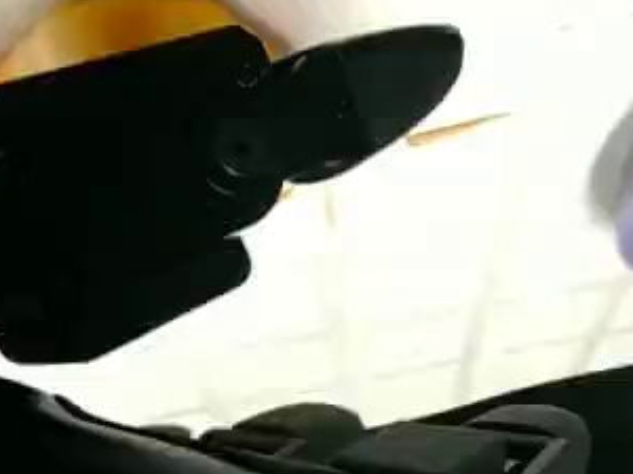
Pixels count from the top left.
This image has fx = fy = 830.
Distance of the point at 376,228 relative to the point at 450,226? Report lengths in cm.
3.6
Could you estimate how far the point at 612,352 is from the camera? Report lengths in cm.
59.0
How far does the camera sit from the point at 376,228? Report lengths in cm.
38.1
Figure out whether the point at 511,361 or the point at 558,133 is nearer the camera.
point at 558,133
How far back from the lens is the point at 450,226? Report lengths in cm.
38.8
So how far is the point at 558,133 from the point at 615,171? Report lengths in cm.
4.9
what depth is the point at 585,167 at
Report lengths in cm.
35.9
